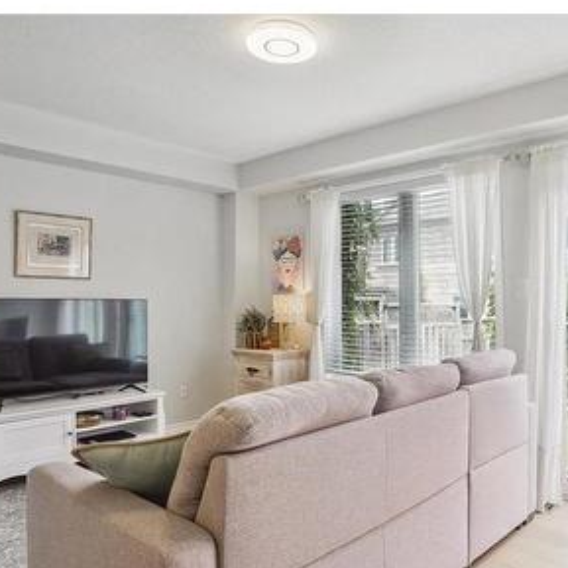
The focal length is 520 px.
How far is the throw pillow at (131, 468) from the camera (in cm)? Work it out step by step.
Endpoints: (73, 454), (181, 454)
Actual span ≈ 32.4 cm
Apparent span = 181 − 73 = 108 px
Distance from the camera = focal length × actual span ÷ apparent span = 520 × 32.4 ÷ 108 = 156.0 cm
